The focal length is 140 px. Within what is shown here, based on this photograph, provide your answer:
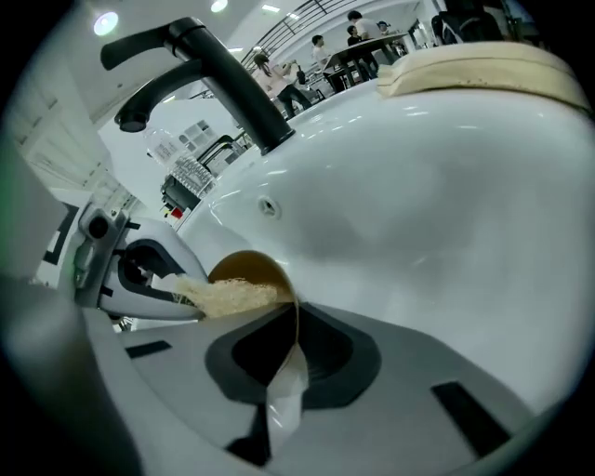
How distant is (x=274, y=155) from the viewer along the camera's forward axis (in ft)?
0.415

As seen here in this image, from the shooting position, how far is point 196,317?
0.296 ft

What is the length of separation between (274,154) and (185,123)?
443.1 cm

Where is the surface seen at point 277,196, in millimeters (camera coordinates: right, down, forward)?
(-18, -34, 126)

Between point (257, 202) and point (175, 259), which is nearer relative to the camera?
point (175, 259)

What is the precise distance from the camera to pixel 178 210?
2.669 ft

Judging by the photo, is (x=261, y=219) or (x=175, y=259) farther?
(x=261, y=219)

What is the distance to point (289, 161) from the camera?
11.1 cm

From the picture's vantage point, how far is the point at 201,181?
29.1 centimetres

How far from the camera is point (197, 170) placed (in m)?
0.270

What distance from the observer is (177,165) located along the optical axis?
9.29 inches

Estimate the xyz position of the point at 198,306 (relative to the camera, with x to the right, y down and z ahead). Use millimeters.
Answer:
(-79, 58, 91)

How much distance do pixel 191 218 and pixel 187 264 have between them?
0.239 m

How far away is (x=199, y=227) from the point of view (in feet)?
0.789

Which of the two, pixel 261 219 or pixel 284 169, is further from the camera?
pixel 261 219

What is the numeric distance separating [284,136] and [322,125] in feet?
0.142

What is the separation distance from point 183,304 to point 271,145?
0.169 metres
